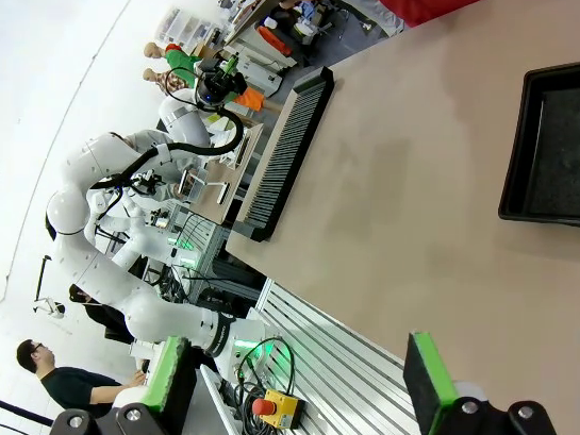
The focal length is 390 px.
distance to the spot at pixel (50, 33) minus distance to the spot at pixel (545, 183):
3.703 m.
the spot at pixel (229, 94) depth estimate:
0.873 m.
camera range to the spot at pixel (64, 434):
0.076 m.
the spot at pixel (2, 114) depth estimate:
3.961 m.
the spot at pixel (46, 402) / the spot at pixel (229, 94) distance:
3.639 m.
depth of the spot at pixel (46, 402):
2.875 m.
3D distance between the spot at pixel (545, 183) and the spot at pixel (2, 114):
5.628 m.
